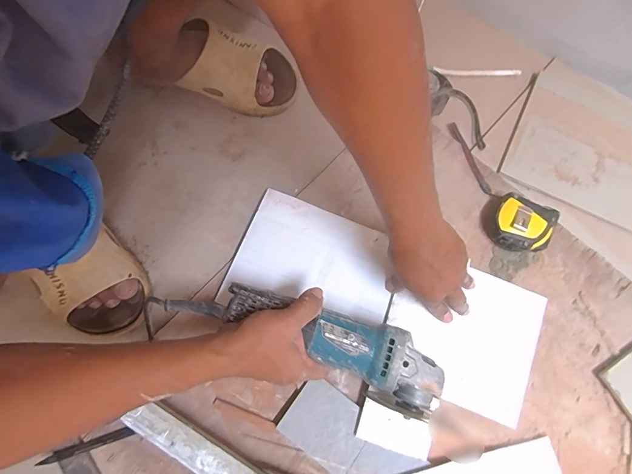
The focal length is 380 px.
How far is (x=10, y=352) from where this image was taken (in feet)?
0.91

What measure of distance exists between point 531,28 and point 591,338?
1.513 feet

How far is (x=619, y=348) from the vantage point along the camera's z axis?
1.587ft

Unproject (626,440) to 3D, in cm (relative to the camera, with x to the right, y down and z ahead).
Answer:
(37.6, 24.6, 45.5)

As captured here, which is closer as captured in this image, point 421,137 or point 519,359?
point 421,137

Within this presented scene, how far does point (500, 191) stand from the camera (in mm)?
535

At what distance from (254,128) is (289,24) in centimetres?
34.4

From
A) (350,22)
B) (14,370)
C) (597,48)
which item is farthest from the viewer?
(597,48)

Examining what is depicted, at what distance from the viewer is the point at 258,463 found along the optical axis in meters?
0.44

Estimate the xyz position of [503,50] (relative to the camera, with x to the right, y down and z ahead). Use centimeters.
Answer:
(29.0, -28.9, 58.1)

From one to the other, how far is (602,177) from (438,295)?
1.141 feet

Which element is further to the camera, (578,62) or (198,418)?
(578,62)

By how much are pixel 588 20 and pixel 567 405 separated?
521 millimetres

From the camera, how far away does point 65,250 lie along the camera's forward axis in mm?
198

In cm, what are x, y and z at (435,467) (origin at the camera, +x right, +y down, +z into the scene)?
(13.9, 26.7, 43.5)

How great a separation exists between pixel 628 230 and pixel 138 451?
70.0cm

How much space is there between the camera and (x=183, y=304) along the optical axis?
411 mm

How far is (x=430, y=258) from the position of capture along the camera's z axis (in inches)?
14.76

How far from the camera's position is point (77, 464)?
1.436 ft

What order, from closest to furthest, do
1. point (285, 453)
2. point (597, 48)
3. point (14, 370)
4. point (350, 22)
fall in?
point (350, 22) < point (14, 370) < point (285, 453) < point (597, 48)

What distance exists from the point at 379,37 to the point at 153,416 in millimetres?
435

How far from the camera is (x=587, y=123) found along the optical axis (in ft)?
1.83

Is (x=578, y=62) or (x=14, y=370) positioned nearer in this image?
(x=14, y=370)
